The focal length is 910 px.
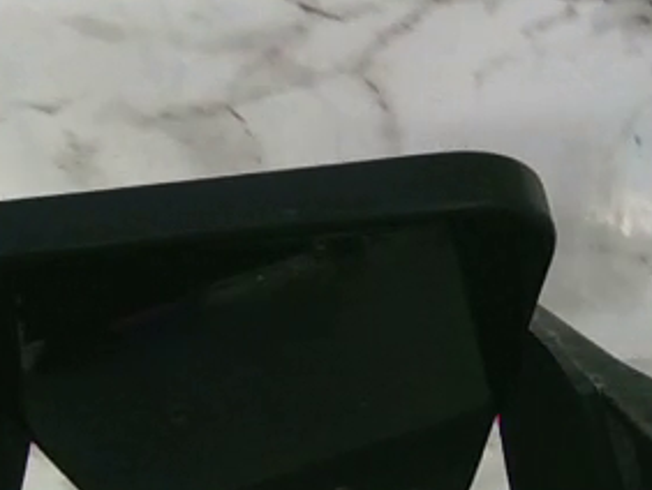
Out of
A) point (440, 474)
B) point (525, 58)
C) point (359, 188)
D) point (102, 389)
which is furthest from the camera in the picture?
point (525, 58)

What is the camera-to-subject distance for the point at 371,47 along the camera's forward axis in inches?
10.30

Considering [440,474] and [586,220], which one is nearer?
[440,474]

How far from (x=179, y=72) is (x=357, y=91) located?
54 millimetres

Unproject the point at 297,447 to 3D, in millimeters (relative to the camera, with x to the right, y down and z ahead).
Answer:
(-5, 33, 149)

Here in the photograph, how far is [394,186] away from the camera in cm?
10.3

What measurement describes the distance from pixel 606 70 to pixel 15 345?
0.194 meters

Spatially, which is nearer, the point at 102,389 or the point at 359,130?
the point at 102,389

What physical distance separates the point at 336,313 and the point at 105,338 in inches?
1.17

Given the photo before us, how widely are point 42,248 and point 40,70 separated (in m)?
0.193

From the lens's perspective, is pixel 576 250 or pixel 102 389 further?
pixel 576 250

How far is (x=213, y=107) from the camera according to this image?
273 millimetres

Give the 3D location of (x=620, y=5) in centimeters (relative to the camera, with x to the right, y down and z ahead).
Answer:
(8.2, -6.6, 24.9)

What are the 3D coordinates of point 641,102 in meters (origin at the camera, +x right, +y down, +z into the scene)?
(0.089, -0.040, 0.257)

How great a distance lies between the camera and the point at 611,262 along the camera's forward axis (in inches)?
10.71

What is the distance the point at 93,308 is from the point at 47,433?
3.5cm

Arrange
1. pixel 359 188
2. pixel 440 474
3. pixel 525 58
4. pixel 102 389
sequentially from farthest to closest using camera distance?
pixel 525 58 → pixel 440 474 → pixel 102 389 → pixel 359 188

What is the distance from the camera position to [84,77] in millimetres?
276

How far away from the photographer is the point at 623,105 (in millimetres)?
257

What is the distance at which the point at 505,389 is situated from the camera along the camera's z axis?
0.137 m

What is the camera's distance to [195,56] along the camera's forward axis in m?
0.269

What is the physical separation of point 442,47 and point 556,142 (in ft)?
0.141

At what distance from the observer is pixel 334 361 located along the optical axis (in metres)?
0.127
